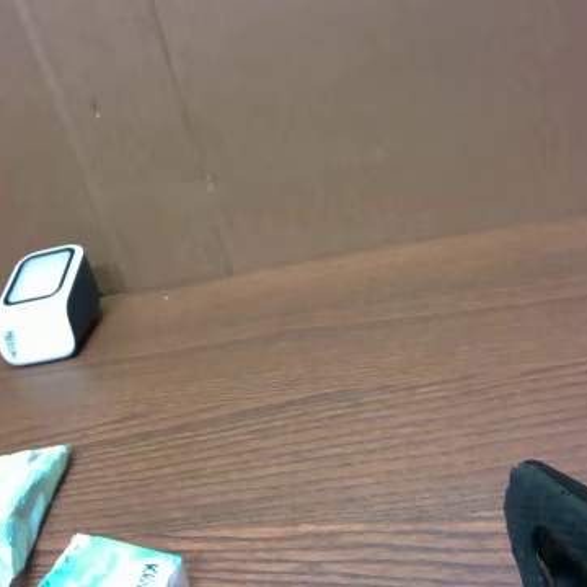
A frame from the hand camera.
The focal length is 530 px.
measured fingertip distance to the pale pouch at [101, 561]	9.0 in.
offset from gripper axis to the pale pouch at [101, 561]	Left by 3.2 in, down by 6.9 in.
